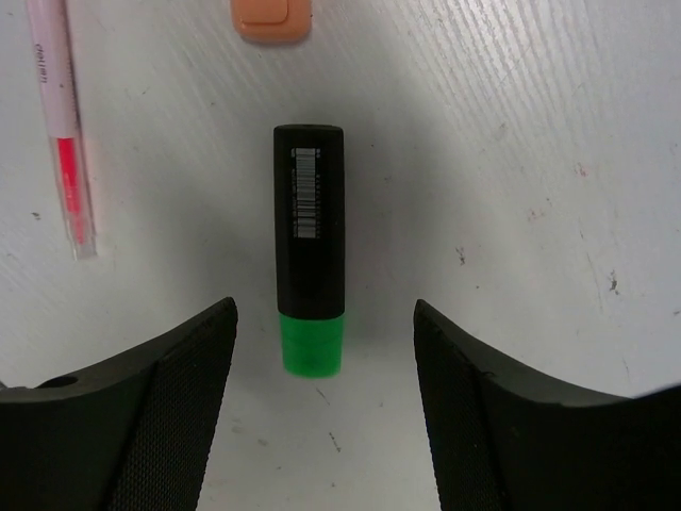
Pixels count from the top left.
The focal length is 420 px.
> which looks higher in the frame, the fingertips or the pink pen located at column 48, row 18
The pink pen located at column 48, row 18 is higher in the frame.
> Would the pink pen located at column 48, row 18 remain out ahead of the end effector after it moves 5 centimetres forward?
yes
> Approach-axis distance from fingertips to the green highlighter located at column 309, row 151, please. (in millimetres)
Something like 34 millimetres.
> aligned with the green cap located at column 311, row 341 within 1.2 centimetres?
no
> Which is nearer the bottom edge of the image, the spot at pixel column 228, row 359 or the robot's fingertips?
The spot at pixel column 228, row 359 is closer to the bottom edge than the robot's fingertips.
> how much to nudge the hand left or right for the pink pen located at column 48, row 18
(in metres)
Maybe 0.088 metres to the left.
